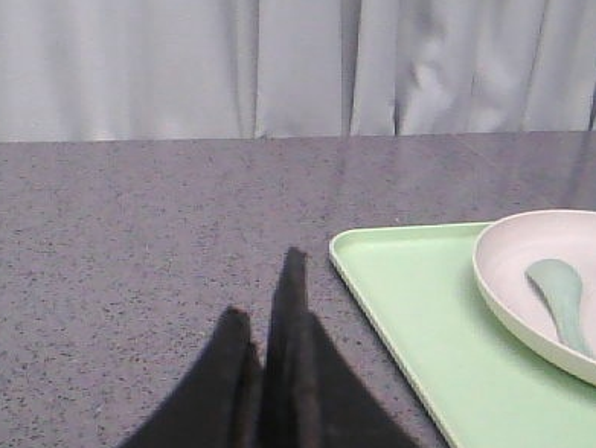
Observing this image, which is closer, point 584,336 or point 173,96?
point 584,336

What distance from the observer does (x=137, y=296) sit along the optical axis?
50.5cm

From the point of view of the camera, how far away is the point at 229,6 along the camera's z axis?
2.400 ft

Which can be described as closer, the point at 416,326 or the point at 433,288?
the point at 416,326

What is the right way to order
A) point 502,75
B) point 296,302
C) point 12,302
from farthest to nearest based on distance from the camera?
point 502,75 > point 12,302 > point 296,302

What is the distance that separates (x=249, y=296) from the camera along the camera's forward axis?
518 millimetres

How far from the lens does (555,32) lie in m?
0.853

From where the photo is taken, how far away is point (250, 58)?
2.510 ft

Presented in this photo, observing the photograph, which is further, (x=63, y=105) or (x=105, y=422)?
(x=63, y=105)

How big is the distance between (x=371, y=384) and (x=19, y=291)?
0.786 ft

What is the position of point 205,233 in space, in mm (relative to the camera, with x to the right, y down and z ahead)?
(-74, 8, 593)

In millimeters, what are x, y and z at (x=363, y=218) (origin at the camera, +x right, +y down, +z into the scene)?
(56, -5, 645)

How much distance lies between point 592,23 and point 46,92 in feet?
1.997

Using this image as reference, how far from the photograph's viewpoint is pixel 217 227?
1.978 feet

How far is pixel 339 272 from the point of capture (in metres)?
0.556

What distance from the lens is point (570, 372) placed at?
1.478 ft

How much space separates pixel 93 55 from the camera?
2.343ft

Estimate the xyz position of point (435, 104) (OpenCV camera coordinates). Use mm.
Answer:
(156, -136, 849)

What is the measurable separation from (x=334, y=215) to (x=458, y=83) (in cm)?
29.3

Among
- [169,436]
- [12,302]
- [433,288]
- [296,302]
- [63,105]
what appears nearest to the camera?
[169,436]

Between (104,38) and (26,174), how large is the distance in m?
0.153

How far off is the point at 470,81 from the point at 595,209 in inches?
8.83

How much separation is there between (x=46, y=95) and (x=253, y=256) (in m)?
0.300
